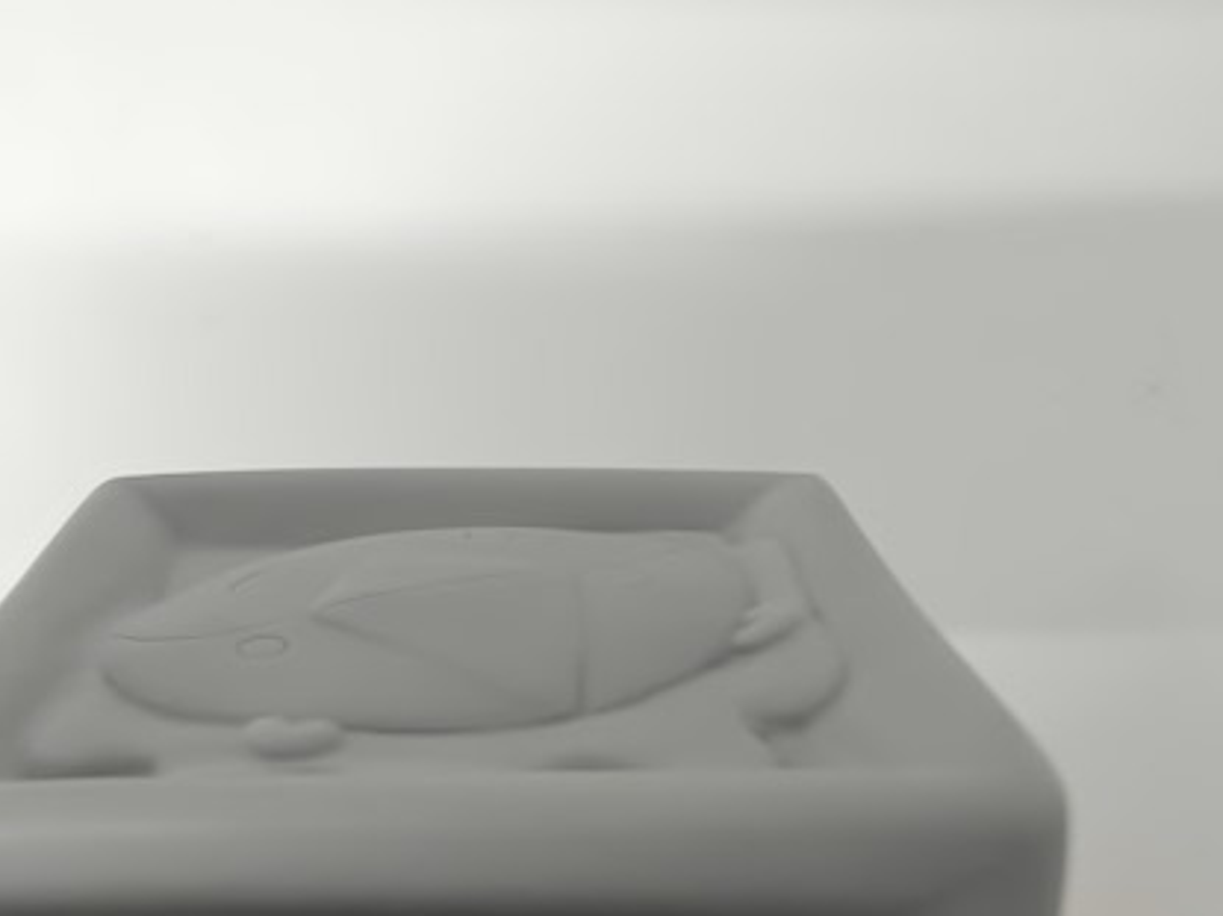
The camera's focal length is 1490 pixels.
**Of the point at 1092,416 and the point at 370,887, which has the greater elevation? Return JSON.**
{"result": "point at 370,887"}

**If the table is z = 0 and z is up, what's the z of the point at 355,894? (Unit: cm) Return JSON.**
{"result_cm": 14.7}

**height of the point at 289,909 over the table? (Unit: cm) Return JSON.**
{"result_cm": 14.7}

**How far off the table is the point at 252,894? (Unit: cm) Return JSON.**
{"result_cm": 14.7}

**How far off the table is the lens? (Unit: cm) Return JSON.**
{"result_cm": 20.8}

